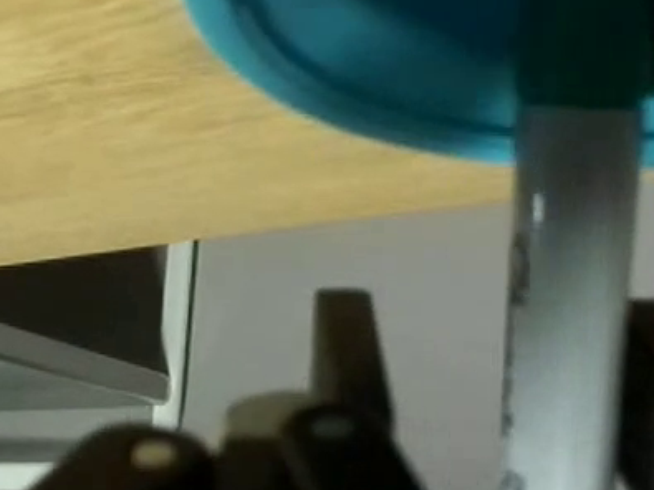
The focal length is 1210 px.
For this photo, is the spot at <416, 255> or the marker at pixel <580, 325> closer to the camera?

marker at pixel <580, 325>

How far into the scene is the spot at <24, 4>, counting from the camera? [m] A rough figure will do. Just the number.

0.31

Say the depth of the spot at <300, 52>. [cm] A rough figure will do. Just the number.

16

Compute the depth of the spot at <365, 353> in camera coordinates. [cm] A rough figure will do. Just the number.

15

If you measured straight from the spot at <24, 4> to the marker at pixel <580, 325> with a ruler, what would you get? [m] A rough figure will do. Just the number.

0.20

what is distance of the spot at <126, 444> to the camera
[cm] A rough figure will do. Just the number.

12

